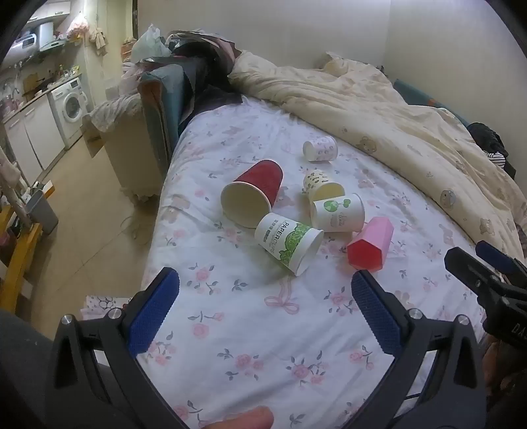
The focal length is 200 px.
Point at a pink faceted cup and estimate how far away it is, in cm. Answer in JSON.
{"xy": [370, 244], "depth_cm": 26.2}
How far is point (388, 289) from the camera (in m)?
0.269
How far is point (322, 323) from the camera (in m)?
0.233
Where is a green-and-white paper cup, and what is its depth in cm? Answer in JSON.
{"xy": [288, 242], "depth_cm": 25.6}
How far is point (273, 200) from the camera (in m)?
0.317
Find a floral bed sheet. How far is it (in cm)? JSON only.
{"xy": [251, 330], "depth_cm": 21.8}
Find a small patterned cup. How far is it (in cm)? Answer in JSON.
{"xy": [319, 149], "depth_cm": 46.2}
